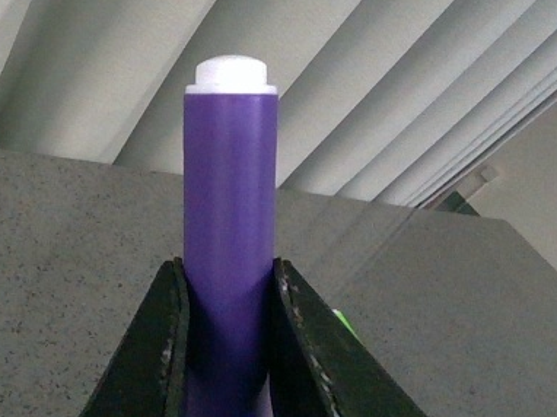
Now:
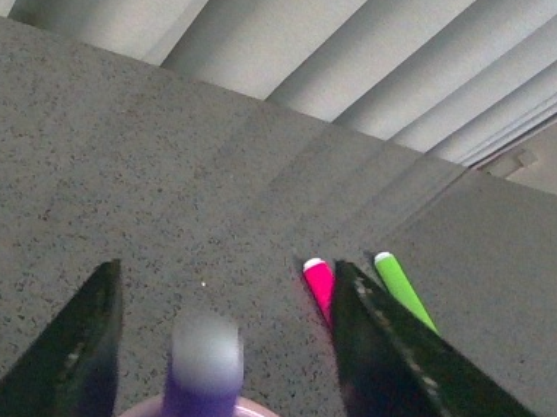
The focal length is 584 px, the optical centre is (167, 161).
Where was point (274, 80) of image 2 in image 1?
hidden
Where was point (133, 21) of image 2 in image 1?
[83, 130]
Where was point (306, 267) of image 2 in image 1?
hidden
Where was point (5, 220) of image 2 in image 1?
out of view
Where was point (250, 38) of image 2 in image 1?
hidden
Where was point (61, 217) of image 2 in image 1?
[32, 327]
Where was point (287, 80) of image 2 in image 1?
hidden
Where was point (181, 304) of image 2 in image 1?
hidden
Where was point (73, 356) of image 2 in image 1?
on the gripper
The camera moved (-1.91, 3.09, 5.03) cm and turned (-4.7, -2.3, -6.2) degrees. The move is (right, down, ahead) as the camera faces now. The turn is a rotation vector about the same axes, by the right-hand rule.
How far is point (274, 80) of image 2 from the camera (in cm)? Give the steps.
In image 1: hidden, so can't triangulate
Depth by eye ≈ 52.1 cm
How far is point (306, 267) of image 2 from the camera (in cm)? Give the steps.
In image 1: hidden, so can't triangulate
Depth by eye ≈ 38.7 cm
